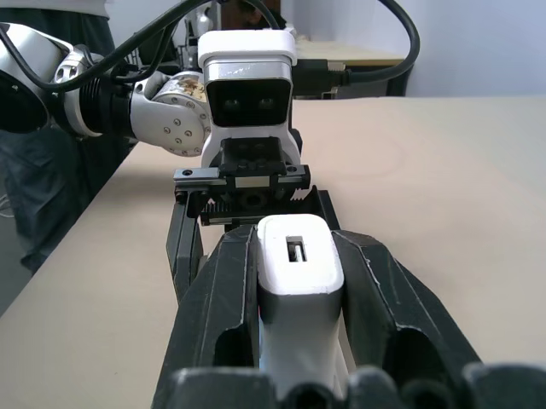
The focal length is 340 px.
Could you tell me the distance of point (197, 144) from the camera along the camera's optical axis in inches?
10.88

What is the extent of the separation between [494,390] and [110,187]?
12.89 inches

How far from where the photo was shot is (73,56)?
0.847 feet

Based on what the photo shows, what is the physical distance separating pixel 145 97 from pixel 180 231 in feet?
0.477

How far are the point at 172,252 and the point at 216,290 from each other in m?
0.094

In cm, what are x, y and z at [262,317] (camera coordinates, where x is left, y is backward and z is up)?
(0.2, -8.5, -2.9)

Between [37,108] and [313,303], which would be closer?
[313,303]

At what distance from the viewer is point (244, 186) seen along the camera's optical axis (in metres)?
0.175

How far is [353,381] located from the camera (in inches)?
1.99

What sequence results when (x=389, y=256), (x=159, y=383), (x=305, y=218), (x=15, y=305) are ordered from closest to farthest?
(x=159, y=383), (x=389, y=256), (x=305, y=218), (x=15, y=305)

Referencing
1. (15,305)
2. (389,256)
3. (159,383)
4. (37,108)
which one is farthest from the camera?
(37,108)

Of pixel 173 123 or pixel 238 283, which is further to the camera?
pixel 173 123

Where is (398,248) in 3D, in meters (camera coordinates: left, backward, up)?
(-0.085, -0.220, -0.029)

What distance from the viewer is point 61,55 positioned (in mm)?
264

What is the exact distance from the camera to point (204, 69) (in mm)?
153

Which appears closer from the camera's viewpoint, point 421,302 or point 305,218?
point 421,302

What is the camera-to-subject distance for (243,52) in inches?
5.81

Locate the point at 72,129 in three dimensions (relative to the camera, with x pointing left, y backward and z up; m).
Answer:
(0.159, -0.269, 0.060)

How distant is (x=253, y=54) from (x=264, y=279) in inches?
4.27

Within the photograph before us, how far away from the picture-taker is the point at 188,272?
0.146 meters

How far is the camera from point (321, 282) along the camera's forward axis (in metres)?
0.080

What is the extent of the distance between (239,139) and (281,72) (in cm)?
4.6
